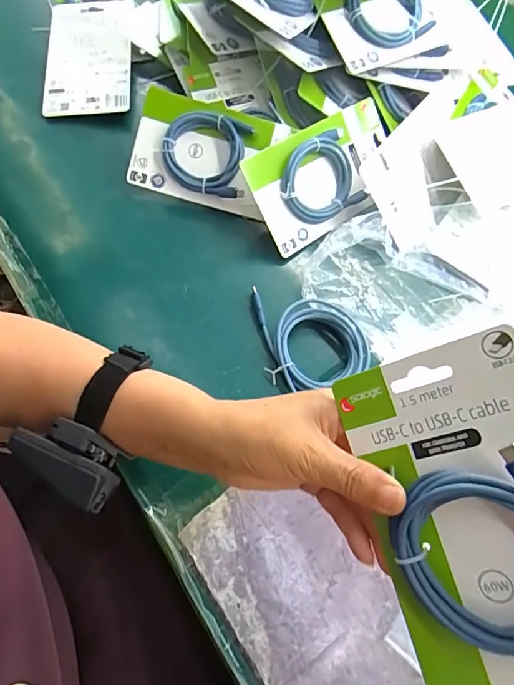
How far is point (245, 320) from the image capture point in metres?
0.422

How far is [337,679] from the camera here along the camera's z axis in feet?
0.974

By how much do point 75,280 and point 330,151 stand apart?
0.284 metres

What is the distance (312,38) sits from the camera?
456 mm

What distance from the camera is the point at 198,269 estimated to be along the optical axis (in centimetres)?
43.8

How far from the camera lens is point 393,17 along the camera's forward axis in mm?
496

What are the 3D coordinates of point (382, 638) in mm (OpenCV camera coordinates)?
(86, 203, 309)

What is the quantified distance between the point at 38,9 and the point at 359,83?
446 millimetres

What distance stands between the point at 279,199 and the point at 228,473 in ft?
0.921

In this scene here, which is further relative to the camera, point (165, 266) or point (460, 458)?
point (165, 266)

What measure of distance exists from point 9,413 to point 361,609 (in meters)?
0.277

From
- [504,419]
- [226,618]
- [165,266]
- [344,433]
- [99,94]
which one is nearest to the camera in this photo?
[504,419]

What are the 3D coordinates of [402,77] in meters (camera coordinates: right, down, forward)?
(0.161, -0.293, 0.503)

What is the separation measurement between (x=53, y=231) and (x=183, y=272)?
0.471 ft

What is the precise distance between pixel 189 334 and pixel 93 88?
0.337m

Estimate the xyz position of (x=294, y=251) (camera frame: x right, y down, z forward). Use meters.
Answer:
(0.037, -0.091, 0.455)

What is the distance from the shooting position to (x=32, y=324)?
32.8cm

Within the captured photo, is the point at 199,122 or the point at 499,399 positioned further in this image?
the point at 199,122

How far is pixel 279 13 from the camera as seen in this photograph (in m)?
0.426

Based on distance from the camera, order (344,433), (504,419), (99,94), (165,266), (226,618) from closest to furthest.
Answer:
(504,419), (344,433), (226,618), (165,266), (99,94)

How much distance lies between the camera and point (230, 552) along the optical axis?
329mm

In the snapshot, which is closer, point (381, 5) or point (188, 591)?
point (188, 591)

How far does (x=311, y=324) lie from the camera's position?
0.422 m
